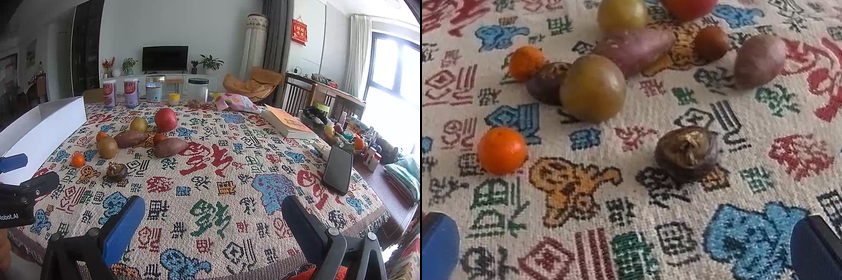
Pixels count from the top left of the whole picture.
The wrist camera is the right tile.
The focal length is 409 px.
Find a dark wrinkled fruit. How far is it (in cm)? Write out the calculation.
Position in the image: (687, 153)
Endpoints: (656, 159), (719, 149)
Apparent span = √((719 − 656)² + (159 − 149)²) = 64 px
Real span ≈ 4.1 cm
Depth = focal length × real span / apparent span = 409 × 4.1 / 64 = 26.2 cm
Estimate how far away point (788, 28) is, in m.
0.40
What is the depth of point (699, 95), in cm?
32.8
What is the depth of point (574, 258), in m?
0.22
